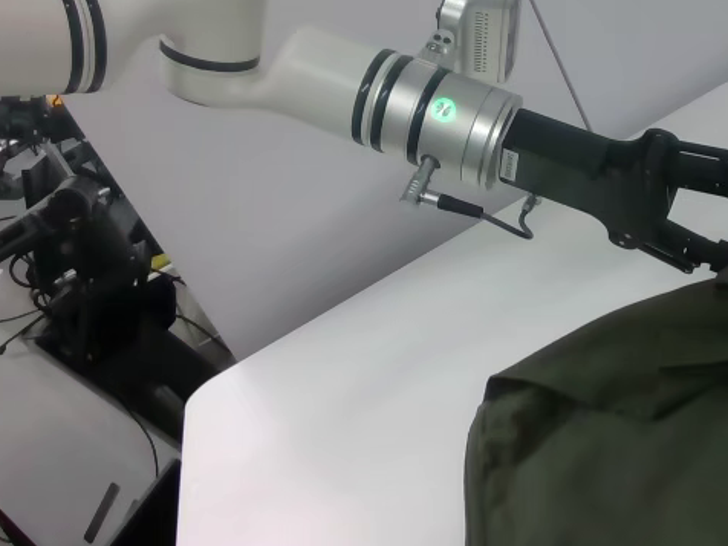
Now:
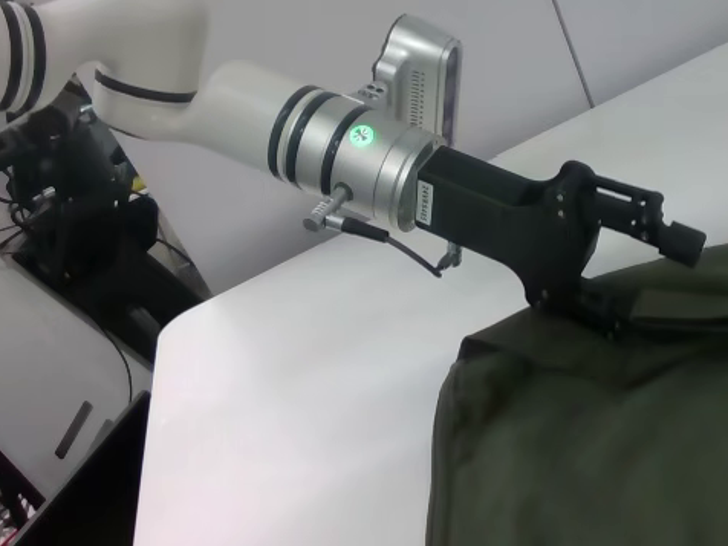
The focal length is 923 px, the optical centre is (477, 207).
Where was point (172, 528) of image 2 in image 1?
out of view
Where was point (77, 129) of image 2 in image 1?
[96, 210]
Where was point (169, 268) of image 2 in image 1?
[189, 345]
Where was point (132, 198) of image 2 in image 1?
[151, 277]
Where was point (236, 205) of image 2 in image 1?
[256, 270]
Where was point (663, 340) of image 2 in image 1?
[685, 369]
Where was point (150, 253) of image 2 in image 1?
[171, 330]
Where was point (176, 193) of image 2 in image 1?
[199, 254]
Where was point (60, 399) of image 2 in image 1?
[87, 482]
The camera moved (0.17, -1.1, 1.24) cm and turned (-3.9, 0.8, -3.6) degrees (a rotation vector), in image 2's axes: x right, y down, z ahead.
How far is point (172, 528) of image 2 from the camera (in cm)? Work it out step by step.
Same point in image 1: out of view, so can't triangulate
Estimated depth: about 54.1 cm
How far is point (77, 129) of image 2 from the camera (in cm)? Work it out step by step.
Same point in image 1: (96, 210)
Lens distortion: small
Without the rotation = (96, 210) rotated by (3.9, -0.8, 3.6) degrees = (82, 122)
Disparity in y = 122 - 129 = -7 px, too small to triangulate
Estimated depth: about 146.9 cm
